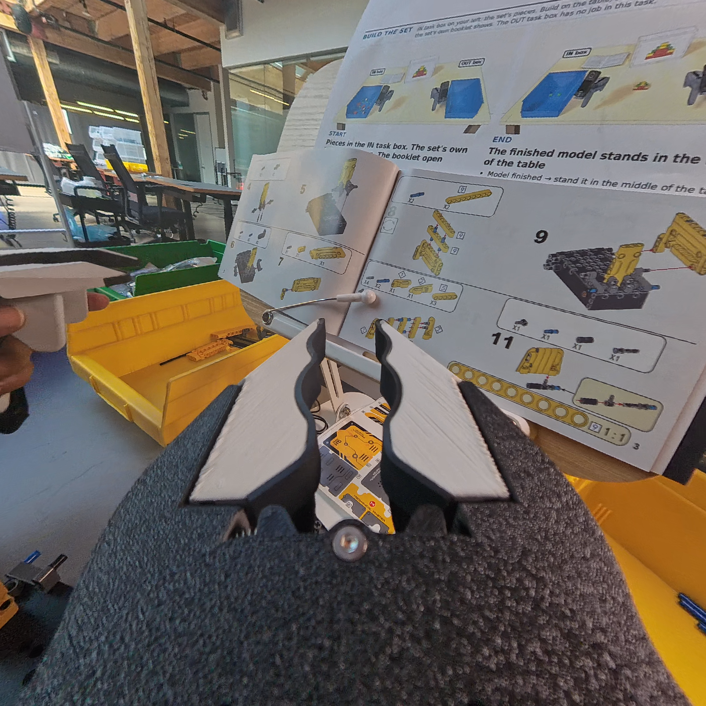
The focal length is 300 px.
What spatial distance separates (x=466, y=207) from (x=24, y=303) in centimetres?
29.0

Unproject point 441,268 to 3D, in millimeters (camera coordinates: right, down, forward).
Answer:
(57, -55, 191)

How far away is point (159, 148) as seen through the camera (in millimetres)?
4483

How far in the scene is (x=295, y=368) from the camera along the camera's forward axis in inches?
3.97

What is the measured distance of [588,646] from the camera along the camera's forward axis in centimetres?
4.1

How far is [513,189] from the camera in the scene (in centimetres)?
17.3

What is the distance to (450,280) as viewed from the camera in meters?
0.187

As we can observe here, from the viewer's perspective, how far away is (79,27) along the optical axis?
4802 mm

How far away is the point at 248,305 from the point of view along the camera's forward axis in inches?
11.43

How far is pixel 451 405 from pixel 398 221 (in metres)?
0.160

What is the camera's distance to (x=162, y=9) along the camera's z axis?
4418 mm

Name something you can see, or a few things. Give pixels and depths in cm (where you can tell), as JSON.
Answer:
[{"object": "green bin", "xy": [172, 267]}, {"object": "printed sheet", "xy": [496, 95], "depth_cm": 18.5}, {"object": "open instruction booklet", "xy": [496, 305], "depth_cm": 17.3}, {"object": "small dark assembly", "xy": [34, 573], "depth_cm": 18.7}, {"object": "sticker sheet", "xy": [355, 458], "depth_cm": 32.1}]

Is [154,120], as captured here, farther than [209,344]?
Yes

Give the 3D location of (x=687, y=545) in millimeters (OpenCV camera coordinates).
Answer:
(271, 156, 240)

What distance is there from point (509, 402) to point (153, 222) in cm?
376.5

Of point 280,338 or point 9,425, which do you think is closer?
point 9,425

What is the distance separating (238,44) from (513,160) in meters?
6.404

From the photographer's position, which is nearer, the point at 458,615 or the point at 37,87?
the point at 458,615
